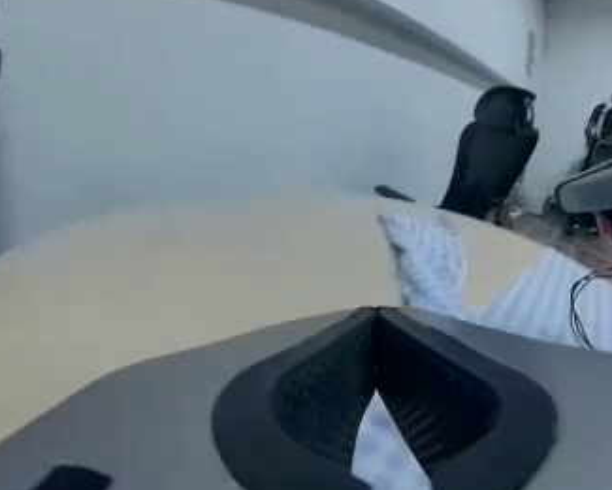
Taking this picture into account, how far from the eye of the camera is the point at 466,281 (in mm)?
395

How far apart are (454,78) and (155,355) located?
7.237 ft

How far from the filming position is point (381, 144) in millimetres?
1418

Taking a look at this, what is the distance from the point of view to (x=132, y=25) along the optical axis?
648mm

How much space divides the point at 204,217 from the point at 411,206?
1.645 feet

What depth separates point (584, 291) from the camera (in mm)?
331

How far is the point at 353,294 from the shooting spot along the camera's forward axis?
380 millimetres

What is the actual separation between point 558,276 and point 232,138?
39.97 inches

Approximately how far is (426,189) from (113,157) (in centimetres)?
178.3

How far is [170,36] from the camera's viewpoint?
71.8 centimetres

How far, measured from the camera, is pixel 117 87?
712 millimetres

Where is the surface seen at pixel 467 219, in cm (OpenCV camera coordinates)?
(39.4, -4.9, 63.0)

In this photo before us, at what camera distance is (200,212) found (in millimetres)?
629

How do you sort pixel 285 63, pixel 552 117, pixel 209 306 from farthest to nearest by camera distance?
pixel 552 117 > pixel 285 63 > pixel 209 306

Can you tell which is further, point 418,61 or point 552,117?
point 552,117

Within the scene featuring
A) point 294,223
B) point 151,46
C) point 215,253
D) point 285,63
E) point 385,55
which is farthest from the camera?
point 385,55

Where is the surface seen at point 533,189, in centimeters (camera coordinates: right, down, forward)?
(317.3, -63.4, 316.0)

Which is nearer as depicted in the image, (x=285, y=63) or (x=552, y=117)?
(x=285, y=63)

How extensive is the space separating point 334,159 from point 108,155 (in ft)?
2.930

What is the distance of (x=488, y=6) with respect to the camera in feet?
4.493

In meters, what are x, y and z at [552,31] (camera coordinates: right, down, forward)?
(3.356, -2.834, 2.241)

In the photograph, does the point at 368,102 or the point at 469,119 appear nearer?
the point at 368,102

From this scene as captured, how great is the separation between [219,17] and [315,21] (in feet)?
1.331
